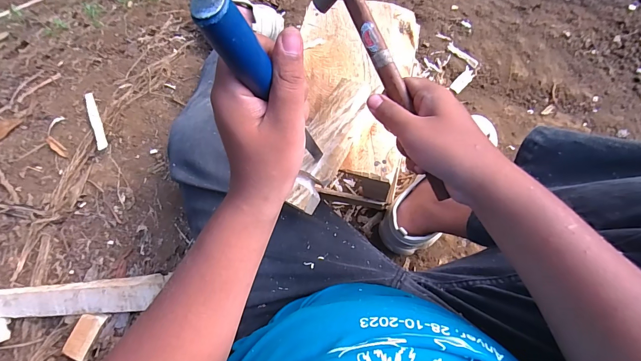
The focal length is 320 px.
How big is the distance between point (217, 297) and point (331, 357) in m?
0.098

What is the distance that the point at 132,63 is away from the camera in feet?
2.735

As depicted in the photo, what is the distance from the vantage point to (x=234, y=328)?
28.6 centimetres

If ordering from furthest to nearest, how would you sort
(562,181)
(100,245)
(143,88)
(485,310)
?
(143,88) > (100,245) > (562,181) > (485,310)

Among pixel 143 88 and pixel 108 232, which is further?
pixel 143 88

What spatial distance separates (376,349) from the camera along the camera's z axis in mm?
229

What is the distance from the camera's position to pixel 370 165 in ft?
1.357

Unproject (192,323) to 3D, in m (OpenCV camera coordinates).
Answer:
(-0.099, 0.111, 0.253)

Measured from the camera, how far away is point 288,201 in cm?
37.3

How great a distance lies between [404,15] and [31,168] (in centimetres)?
83.6

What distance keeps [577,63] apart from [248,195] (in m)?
0.798

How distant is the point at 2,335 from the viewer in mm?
630

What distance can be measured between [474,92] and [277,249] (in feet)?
1.778

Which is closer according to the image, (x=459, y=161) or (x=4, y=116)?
(x=459, y=161)

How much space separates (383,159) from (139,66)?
723 millimetres

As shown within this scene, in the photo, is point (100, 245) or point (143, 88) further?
point (143, 88)

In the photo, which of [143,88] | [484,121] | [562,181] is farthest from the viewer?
[143,88]

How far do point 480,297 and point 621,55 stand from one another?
716mm

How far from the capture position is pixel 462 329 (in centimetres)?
26.6

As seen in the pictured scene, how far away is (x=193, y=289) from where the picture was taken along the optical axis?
0.252 metres

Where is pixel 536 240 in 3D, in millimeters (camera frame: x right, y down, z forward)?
(159, 44, 239)

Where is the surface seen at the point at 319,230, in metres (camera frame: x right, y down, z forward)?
(-0.002, 0.068, 0.440)

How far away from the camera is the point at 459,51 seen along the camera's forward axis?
29.12 inches
